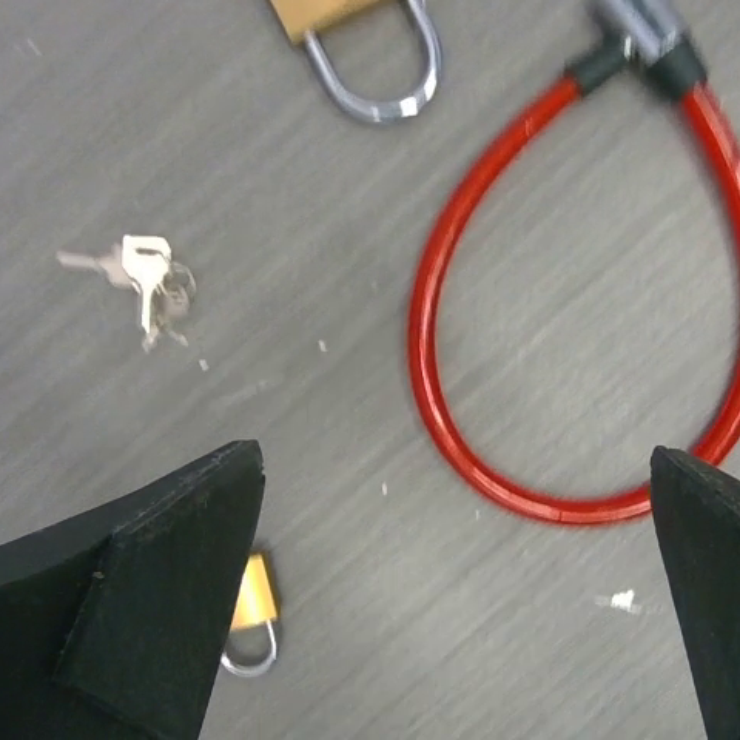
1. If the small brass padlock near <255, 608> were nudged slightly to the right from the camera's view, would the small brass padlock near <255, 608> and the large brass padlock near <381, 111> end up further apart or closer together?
closer together
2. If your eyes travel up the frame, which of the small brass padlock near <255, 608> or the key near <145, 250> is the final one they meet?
the key
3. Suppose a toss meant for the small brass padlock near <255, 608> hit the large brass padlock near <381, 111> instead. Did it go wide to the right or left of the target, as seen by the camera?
right
